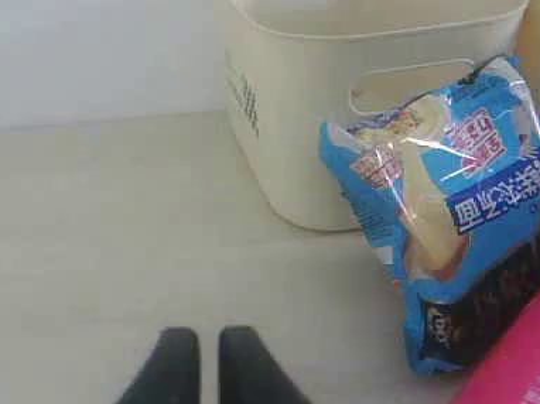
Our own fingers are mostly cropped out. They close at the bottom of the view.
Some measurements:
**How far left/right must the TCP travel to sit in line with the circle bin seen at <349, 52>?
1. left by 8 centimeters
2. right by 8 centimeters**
2

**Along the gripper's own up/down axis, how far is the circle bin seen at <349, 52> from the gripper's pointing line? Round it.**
Up by 2 centimeters.

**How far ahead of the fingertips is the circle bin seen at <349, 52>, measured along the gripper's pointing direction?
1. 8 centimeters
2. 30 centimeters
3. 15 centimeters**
2

